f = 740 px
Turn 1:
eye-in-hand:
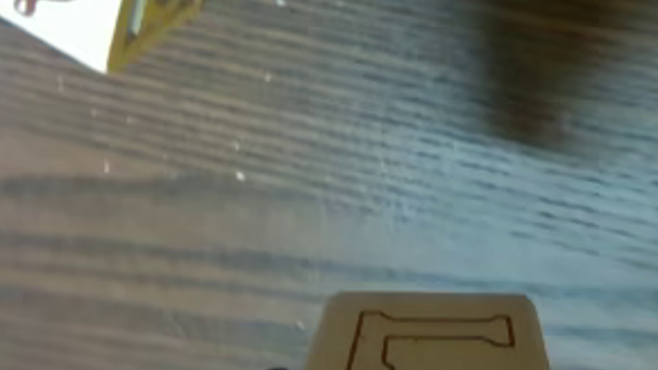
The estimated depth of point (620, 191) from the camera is 126 millimeters.
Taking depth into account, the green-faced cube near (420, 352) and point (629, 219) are 60 millimeters apart.
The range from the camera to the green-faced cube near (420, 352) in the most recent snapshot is 91 millimeters.
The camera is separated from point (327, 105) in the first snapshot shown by 140 millimeters.
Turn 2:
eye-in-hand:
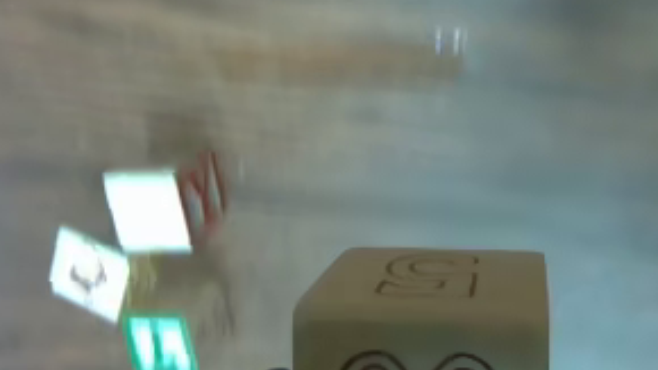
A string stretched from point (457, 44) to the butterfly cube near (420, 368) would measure 186 millimeters.
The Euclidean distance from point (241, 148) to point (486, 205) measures 100 millimeters.
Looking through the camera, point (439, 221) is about 283 millimeters away.
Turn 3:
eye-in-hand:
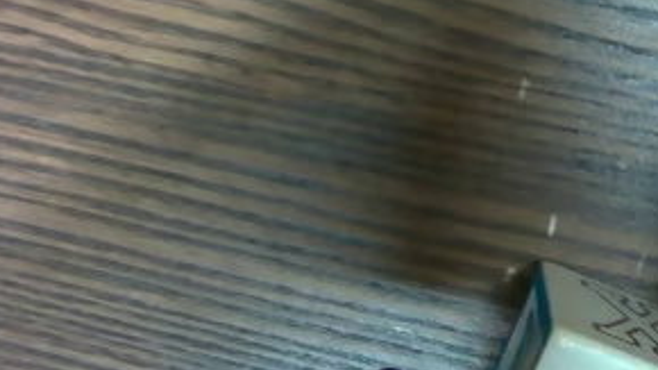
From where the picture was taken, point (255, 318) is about 131 millimeters away.
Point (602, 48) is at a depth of 109 millimeters.
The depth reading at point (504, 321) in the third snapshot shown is 121 millimeters.
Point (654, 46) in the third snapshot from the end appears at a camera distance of 110 millimeters.
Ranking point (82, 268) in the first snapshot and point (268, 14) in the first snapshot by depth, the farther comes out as point (82, 268) in the first snapshot.
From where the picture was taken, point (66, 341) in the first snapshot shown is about 213 millimeters away.
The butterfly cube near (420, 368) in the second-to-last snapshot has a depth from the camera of 86 millimeters.
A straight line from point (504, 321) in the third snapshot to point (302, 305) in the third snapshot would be 34 millimeters long.
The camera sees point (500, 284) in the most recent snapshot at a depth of 120 millimeters.
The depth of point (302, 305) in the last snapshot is 128 millimeters.
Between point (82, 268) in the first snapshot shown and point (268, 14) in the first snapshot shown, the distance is 92 millimeters.
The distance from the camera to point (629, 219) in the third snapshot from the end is 129 millimeters.
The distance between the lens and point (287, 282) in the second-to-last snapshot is 318 millimeters.
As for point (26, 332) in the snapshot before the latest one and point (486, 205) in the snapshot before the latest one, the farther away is point (26, 332) in the snapshot before the latest one.
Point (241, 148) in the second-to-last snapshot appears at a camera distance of 301 millimeters.
